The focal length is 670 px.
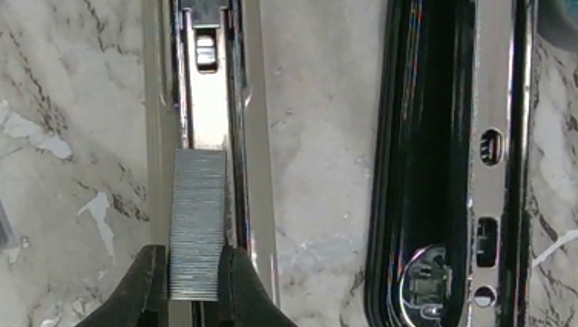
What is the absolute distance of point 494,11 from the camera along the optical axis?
17.2 centimetres

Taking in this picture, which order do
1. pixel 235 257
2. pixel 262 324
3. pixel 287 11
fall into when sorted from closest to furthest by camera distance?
pixel 262 324
pixel 235 257
pixel 287 11

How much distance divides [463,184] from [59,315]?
11.6cm

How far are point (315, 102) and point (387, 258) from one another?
0.160ft

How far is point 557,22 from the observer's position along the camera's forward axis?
0.191 meters

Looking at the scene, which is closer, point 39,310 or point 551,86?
point 39,310

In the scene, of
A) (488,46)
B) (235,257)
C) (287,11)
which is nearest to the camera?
(235,257)

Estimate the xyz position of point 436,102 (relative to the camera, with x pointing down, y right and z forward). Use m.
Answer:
(-0.016, 0.038, 0.181)

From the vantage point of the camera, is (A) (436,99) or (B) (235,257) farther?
(A) (436,99)

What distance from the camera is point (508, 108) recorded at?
6.80 inches

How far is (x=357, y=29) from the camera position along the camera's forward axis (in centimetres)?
19.5

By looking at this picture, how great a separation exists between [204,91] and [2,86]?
0.220ft

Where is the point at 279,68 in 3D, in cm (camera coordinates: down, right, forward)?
(-2.7, -0.3, 19.2)

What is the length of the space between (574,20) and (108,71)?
12.8 cm

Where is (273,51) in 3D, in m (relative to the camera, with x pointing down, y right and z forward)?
(-0.032, -0.005, 0.192)

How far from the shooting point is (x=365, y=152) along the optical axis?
19.6 centimetres

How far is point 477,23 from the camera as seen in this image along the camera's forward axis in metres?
0.170

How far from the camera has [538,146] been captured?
20.4 centimetres

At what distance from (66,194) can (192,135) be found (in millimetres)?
54

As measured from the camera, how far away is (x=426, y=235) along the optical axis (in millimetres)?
185

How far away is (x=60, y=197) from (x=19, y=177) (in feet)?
0.042

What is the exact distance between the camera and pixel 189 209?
0.465ft

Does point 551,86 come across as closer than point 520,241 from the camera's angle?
No
